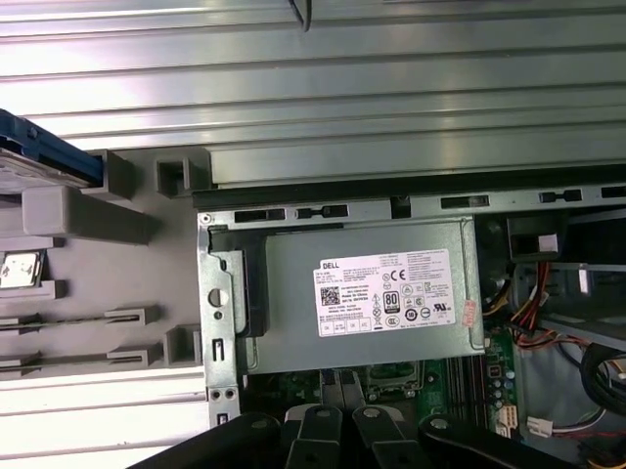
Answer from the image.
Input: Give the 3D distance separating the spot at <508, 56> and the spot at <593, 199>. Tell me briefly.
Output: ~0.244m
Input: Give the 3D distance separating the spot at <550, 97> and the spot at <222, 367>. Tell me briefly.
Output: ~0.404m
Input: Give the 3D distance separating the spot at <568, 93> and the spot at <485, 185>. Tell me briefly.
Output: ~0.271m
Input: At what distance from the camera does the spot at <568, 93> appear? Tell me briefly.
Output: Roughly 0.389m.
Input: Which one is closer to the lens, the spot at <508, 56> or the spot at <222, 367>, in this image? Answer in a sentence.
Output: It's the spot at <222, 367>.
